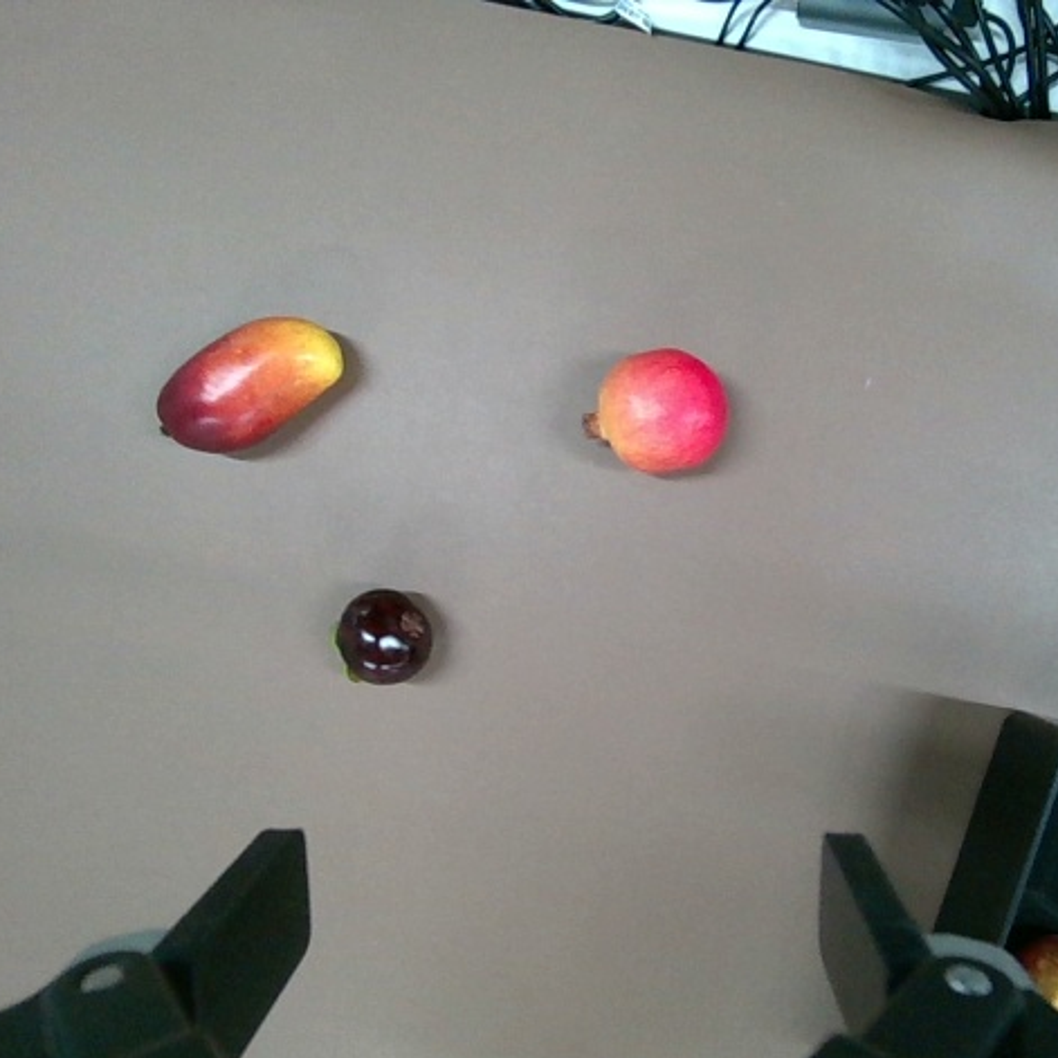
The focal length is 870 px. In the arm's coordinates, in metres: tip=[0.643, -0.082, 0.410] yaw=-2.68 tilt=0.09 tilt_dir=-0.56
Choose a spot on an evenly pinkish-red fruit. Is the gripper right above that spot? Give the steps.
Evenly pinkish-red fruit: at (663, 409)
Going straight down, the gripper lands at: (634, 635)
Error right in the picture: about 0.022 m
Error up in the picture: about 0.138 m
Picture right, in the arm's axes = (cos(yaw), sin(yaw)) = (cos(-2.68), sin(-2.68)) = (-0.895, -0.445)
Picture up, in the arm's axes = (-sin(yaw), cos(yaw)) = (0.445, -0.895)
Move = error right * picture right + error up * picture up = 0.022 * (-0.895, -0.445) + 0.138 * (0.445, -0.895) = (0.042, -0.133) m
New position = tip + move = (0.643, -0.082) + (0.042, -0.133) = (0.685, -0.215) m
Distance to move = sqrt(0.042^2 + (-0.133)^2) = 0.139 m
Lined up (within 0.02 m)? 0.139 >= 0.02, so no
